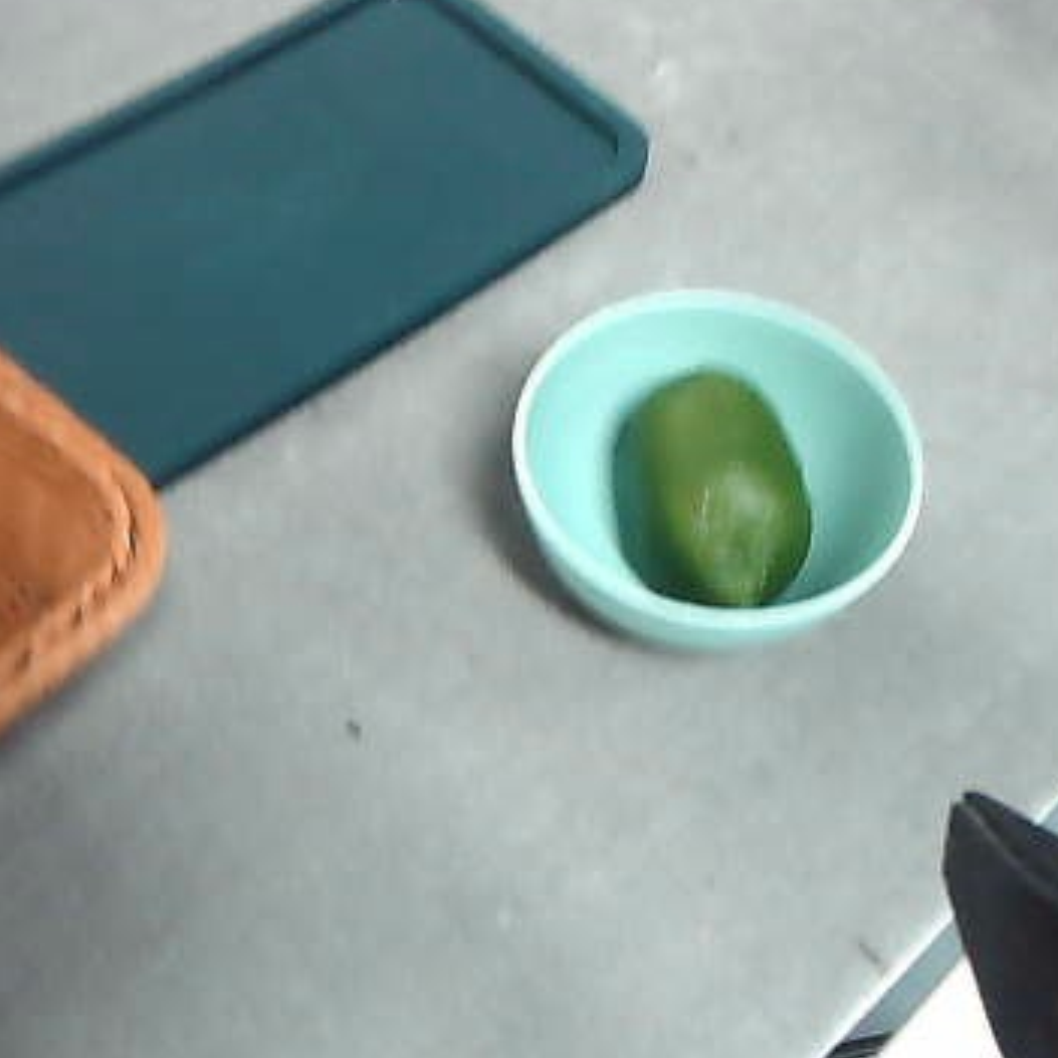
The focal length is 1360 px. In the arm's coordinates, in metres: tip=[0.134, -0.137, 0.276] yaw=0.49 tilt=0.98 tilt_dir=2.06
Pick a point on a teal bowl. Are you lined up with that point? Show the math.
Teal bowl: pixel (851, 426)
Where the gripper would land if lowered straight down: below the image
Gap right in the image ~ 0.123 m
Gap up in the image ~ 0.224 m
Image right, in the arm's axes = (cos(yaw), sin(yaw)) = (cos(0.49), sin(0.49)) = (0.882, 0.471)
Image up, in the arm's axes = (-sin(yaw), cos(yaw)) = (-0.471, 0.882)
Move = gap right * image right + gap up * image up = 0.123 * (0.882, 0.471) + 0.224 * (-0.471, 0.882) = (0.003, 0.256) m
New position = tip + move = (0.134, -0.137) + (0.003, 0.256) = (0.137, 0.119) m
Length of the move = sqrt(0.003**2 + 0.256**2) = 0.256 m
Lined up (within 0.02 m)? 0.256 >= 0.02, so no
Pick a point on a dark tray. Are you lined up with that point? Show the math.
Dark tray: pixel (227, 239)
Where the gripper would land if lowered straight down: below the image
Gap right in the image ~ -0.086 m
Gap up in the image ~ 0.332 m
Image right, in the arm's axes = (cos(yaw), sin(yaw)) = (cos(0.49), sin(0.49)) = (0.882, 0.471)
Image up, in the arm's axes = (-sin(yaw), cos(yaw)) = (-0.471, 0.882)
Move = gap right * image right + gap up * image up = -0.086 * (0.882, 0.471) + 0.332 * (-0.471, 0.882) = (-0.232, 0.252) m
New position = tip + move = (0.134, -0.137) + (-0.232, 0.252) = (-0.098, 0.115) m
Length of the move = sqrt((-0.232)**2 + 0.252**2) = 0.343 m
Lined up (within 0.02 m)? 0.343 >= 0.02, so no
